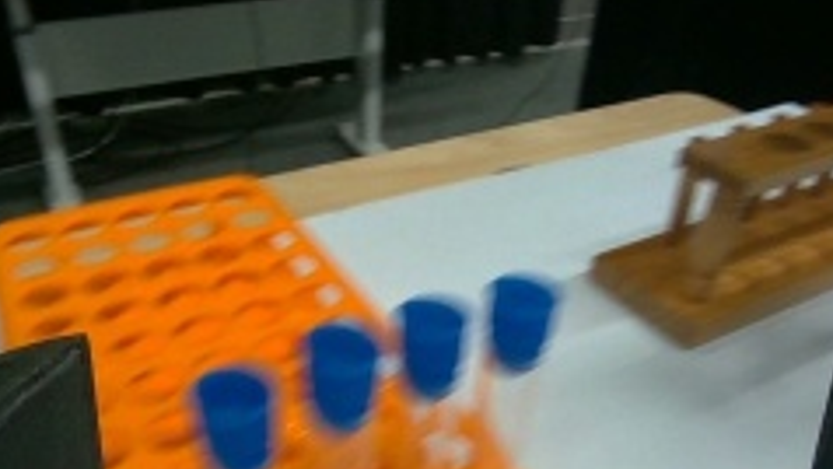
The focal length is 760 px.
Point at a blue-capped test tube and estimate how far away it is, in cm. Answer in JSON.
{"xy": [523, 295], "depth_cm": 17.1}
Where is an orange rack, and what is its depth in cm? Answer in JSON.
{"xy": [180, 271], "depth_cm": 30.6}
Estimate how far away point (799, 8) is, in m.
1.17
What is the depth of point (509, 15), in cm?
251.2
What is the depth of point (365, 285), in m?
0.38
